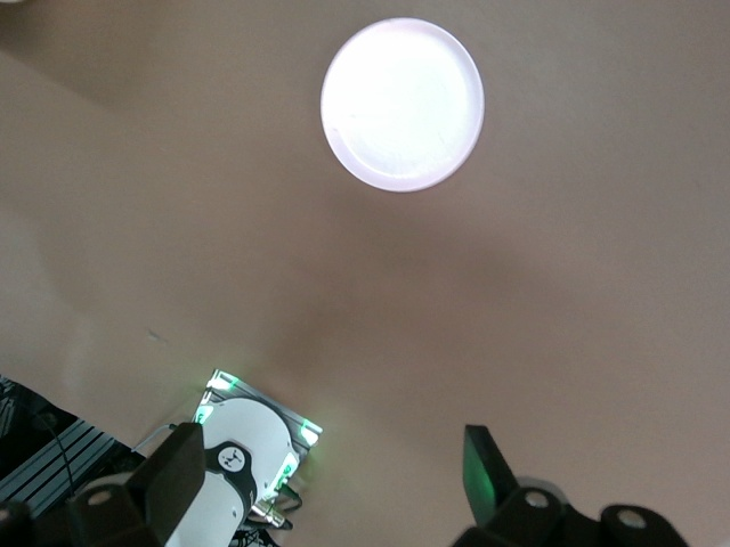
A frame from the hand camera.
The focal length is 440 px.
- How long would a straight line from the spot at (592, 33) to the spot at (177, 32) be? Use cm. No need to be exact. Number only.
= 48
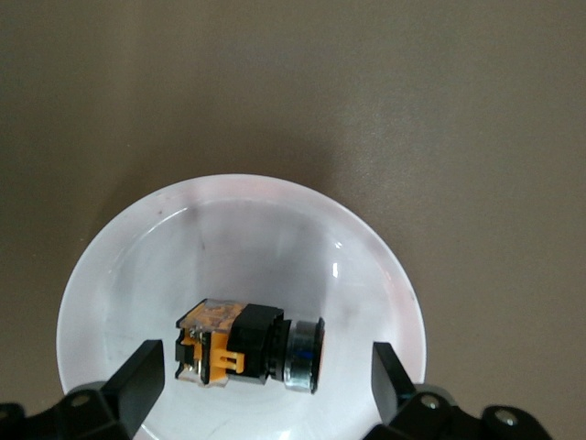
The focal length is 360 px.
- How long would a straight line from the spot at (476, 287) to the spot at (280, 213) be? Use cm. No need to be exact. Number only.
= 12
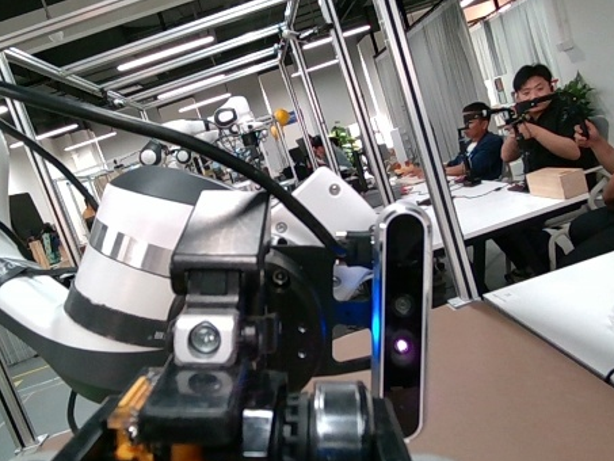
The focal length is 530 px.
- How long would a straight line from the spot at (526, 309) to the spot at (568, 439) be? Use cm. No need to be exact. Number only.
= 47
